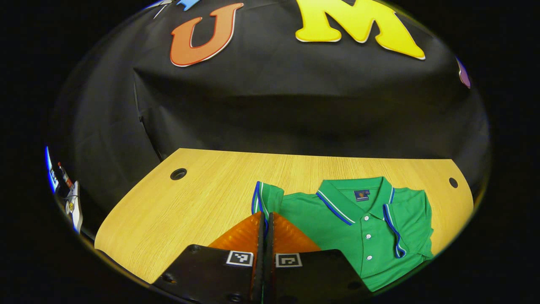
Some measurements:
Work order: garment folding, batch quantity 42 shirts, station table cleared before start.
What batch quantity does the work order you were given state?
The work order states a batch quantity of 42 shirts.
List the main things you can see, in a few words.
Polo shirt, wooden table, black cloth, colourful letters, gripper fingers
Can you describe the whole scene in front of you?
A green polo shirt with blue and white trim lies on a light wooden table, close to my gripper's fingers. Behind the table hangs a black backdrop with large colourful letters near the top, including an orange U and a yellow M. The view is rounded by a wide-angle lens, with black corners.
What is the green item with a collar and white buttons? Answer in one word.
Shirt
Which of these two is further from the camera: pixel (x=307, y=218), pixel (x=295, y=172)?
Looks like pixel (x=295, y=172).
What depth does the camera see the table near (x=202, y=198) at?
Somewhere near 28.3 centimetres.
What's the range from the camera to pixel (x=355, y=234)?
That's 16.2 centimetres.
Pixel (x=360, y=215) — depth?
Somewhere near 19.5 centimetres.
